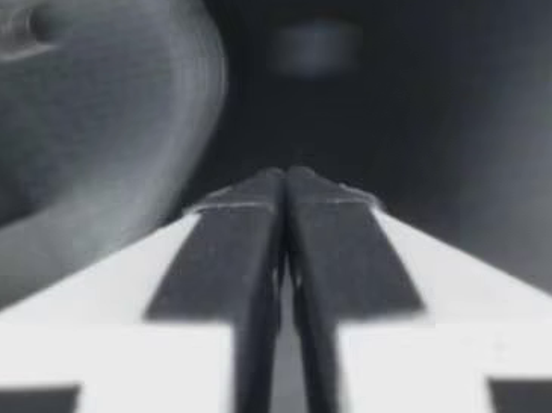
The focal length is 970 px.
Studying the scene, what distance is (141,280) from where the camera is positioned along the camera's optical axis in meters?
0.079

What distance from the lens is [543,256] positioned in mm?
265

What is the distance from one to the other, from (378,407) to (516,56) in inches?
8.54

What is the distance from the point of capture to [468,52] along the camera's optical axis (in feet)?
0.878

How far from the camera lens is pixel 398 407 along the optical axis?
61 millimetres

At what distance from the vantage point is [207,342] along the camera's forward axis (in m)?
0.067

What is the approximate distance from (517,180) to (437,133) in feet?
0.085

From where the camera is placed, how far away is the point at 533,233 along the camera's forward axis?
0.265 meters

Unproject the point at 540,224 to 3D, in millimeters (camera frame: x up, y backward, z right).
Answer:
(-5, -264, 73)

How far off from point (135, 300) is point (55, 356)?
1.0cm

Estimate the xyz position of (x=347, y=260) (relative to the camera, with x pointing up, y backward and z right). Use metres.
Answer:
(-0.005, -0.082, 0.006)

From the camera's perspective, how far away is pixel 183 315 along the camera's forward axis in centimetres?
7.2

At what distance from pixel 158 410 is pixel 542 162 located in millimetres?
218

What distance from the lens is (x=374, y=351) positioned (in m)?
0.066

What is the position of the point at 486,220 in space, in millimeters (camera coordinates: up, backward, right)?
(-4, -269, 59)

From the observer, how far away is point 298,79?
282mm

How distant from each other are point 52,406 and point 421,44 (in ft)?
0.738
